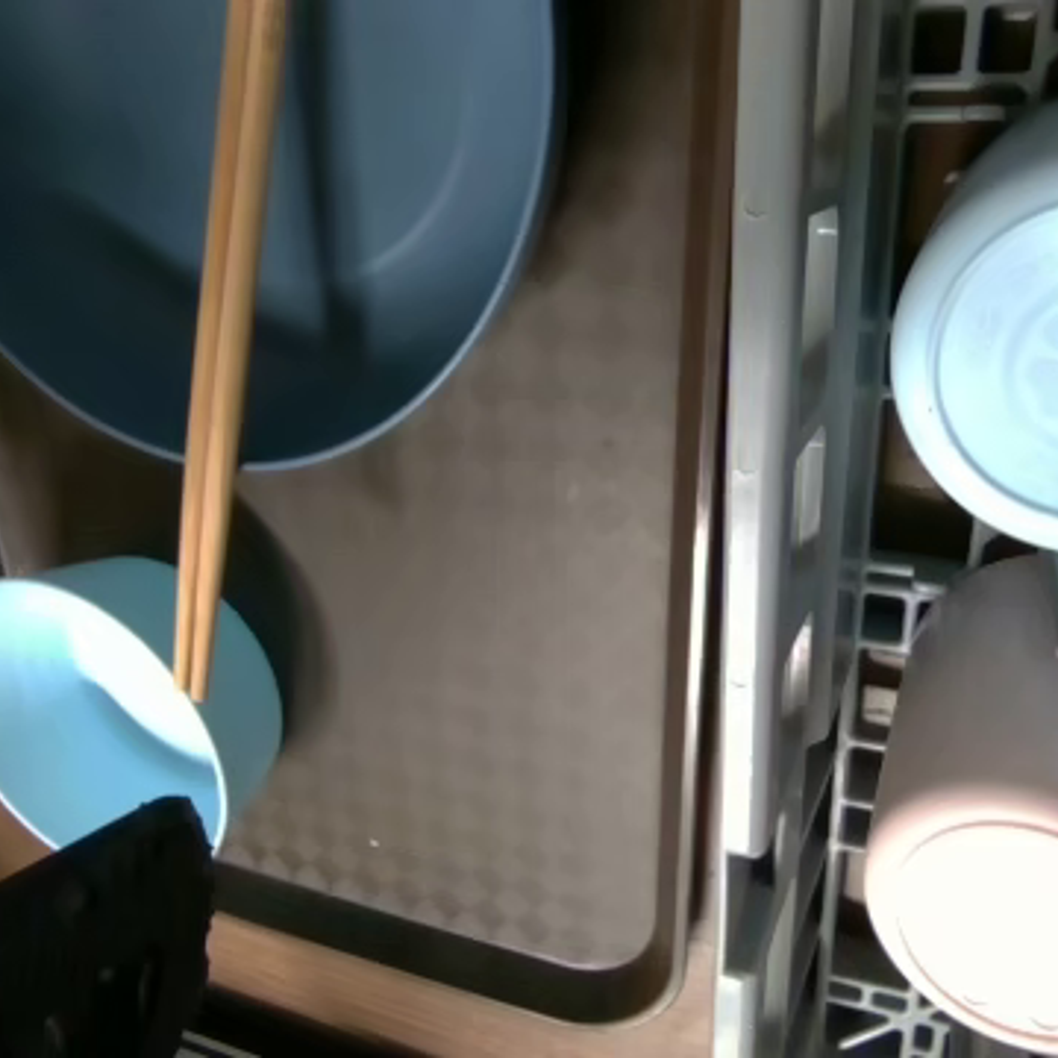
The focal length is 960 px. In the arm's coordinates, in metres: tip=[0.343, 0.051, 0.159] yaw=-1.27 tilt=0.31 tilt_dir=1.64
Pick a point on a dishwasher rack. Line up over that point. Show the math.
Dishwasher rack: at (874, 69)
Going straight down, the gripper lands at: (784, 585)
Gap right in the image: about 0.005 m
Gap up in the image: about 0.082 m
Image right, in the arm's axes = (cos(yaw), sin(yaw)) = (cos(-1.27), sin(-1.27)) = (0.296, -0.955)
Image up, in the arm's axes = (-sin(yaw), cos(yaw)) = (0.955, 0.296)
Move = gap right * image right + gap up * image up = 0.005 * (0.296, -0.955) + 0.082 * (0.955, 0.296) = (0.080, 0.019) m
Goal = tip + move = (0.343, 0.051) + (0.080, 0.019) = (0.423, 0.070) m
Distance to move = sqrt(0.080^2 + 0.019^2) = 0.082 m
Lined up to begin with (within 0.02 m)? 0.082 >= 0.02, so no
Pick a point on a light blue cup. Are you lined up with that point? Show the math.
Light blue cup: at (83, 733)
Going straight down, the gripper lands at: (784, 585)
Gap right in the image: about -0.281 m
Gap up in the image: about -0.138 m
Image right, in the arm's axes = (cos(yaw), sin(yaw)) = (cos(-1.27), sin(-1.27)) = (0.296, -0.955)
Image up, in the arm's axes = (-sin(yaw), cos(yaw)) = (0.955, 0.296)
Move = gap right * image right + gap up * image up = -0.281 * (0.296, -0.955) + (-0.138) * (0.955, 0.296) = (-0.215, 0.228) m
Goal = tip + move = (0.343, 0.051) + (-0.215, 0.228) = (0.128, 0.279) m
Distance to move = sqrt((-0.215)^2 + 0.228^2) = 0.313 m
Lined up (within 0.02 m)? 0.313 >= 0.02, so no
